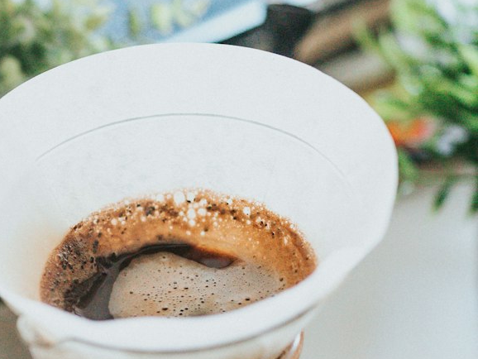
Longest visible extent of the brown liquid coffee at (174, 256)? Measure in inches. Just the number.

3.4

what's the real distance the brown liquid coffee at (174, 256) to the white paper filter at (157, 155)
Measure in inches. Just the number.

1.4

